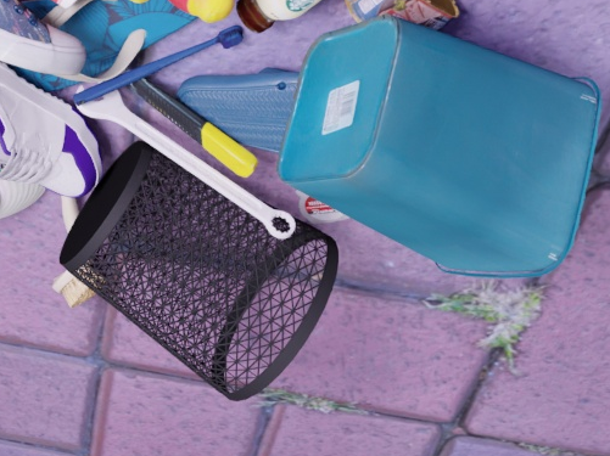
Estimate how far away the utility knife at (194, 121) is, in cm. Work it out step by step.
Opposite edges: (134, 81), (254, 170)
Physical size parallel to the image plane ≈ 15.7 cm
Size in the image = √((254 - 134)² + (170 - 81)²) = 149 px
Focal length ≈ 1120 px
Depth = focal length × physical size / size in the image = 1120 × 15.7 / 149 = 118.0 cm
